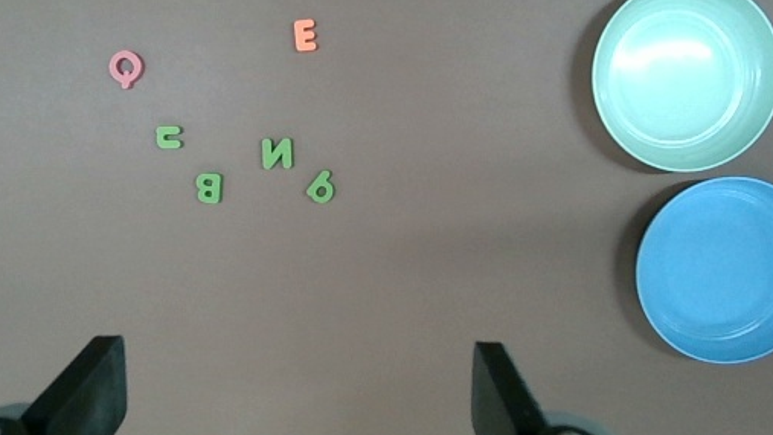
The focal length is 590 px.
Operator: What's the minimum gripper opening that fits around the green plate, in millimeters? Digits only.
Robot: 199
